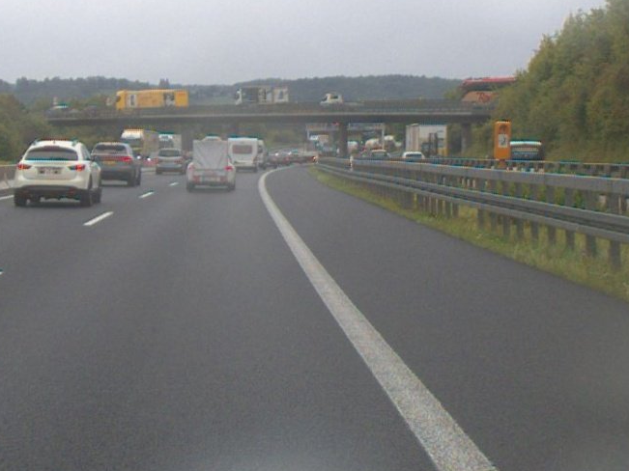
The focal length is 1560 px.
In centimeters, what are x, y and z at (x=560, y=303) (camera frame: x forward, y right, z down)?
(1586, 247, 65)

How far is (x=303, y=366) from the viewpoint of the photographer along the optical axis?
11158 mm

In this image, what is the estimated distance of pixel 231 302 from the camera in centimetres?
1570

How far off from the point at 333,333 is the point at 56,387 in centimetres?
371

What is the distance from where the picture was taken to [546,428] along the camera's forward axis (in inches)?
348

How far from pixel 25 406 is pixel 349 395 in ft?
6.57

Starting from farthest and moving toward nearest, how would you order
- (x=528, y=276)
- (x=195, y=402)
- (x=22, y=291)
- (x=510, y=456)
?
(x=528, y=276), (x=22, y=291), (x=195, y=402), (x=510, y=456)

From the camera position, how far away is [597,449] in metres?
8.19

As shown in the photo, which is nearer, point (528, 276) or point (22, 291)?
point (22, 291)

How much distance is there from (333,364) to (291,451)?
3.18 meters

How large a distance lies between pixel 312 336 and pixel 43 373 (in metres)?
2.90

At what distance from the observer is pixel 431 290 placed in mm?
17104

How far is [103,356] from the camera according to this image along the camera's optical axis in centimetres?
1154

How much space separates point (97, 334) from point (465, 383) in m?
3.78

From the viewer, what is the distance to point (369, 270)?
20.1 metres

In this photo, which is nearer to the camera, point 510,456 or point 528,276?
point 510,456

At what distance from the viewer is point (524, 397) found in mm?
9826

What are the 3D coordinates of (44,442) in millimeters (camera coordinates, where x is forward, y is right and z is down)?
(8168, -1410, 1031)

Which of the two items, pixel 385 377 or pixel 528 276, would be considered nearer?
pixel 385 377

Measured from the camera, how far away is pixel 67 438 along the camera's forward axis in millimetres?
8245

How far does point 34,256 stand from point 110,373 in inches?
453

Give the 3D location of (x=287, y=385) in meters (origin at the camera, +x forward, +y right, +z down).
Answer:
(10.19, -0.18, 0.93)

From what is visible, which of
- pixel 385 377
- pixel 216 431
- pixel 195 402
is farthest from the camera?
pixel 385 377
